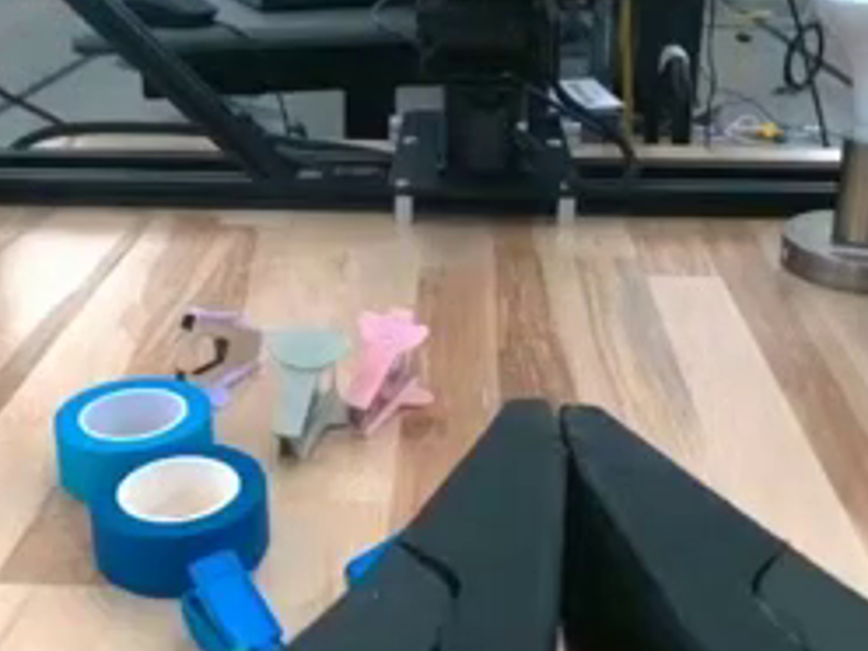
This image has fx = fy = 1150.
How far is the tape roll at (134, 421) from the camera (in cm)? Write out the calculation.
True span ≈ 6.2 cm
Opposite edges: (57, 460), (200, 393)
Span in pixels = √((200 − 57)² + (460 − 393)²) = 158 px
Distance from the camera = focal length × true span ÷ span in pixels = 1150 × 6.2 ÷ 158 = 45.1 cm
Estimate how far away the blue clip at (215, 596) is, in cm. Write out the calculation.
True span ≈ 3.1 cm
Opposite edges: (197, 564), (246, 649)
Span in pixels = √((246 − 197)² + (649 − 564)²) = 98 px
Distance from the camera = focal length × true span ÷ span in pixels = 1150 × 3.1 ÷ 98 = 36.4 cm
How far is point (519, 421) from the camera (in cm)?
10.2
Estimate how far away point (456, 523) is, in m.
0.08
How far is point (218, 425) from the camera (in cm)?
49.9
